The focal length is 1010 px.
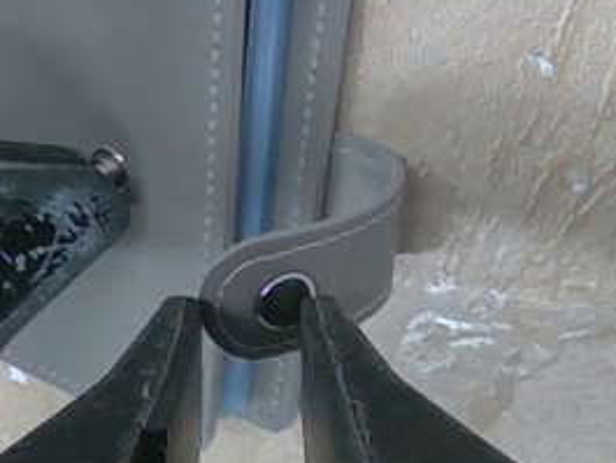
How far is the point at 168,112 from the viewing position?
16.5 cm

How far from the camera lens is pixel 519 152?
0.529 ft

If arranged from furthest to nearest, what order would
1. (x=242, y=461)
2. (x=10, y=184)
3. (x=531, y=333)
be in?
(x=242, y=461), (x=531, y=333), (x=10, y=184)

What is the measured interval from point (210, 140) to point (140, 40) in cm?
2.0

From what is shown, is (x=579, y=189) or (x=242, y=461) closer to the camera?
(x=579, y=189)

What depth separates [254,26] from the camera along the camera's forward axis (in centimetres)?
15.8

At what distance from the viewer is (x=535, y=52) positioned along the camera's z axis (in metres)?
0.154

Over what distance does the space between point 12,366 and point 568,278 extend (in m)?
0.134

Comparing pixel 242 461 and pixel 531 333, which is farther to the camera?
pixel 242 461

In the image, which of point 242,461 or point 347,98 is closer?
point 347,98

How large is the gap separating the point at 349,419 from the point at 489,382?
3.44 inches

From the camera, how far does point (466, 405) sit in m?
0.184

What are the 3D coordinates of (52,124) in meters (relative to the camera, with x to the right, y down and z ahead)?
(-0.046, -0.019, 0.180)

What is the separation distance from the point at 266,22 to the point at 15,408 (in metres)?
0.129

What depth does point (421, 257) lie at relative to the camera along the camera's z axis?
17.6 centimetres

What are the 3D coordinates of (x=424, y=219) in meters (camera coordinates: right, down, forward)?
(0.020, -0.002, 0.173)

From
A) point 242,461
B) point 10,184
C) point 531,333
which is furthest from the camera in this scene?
point 242,461

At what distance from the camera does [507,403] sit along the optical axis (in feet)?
0.589

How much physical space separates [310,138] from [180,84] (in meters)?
0.023

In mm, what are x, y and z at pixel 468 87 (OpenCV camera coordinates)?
(25, -23, 161)

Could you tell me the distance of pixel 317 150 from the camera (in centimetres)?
16.9

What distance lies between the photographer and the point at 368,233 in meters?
0.154

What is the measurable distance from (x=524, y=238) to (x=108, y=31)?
0.076m
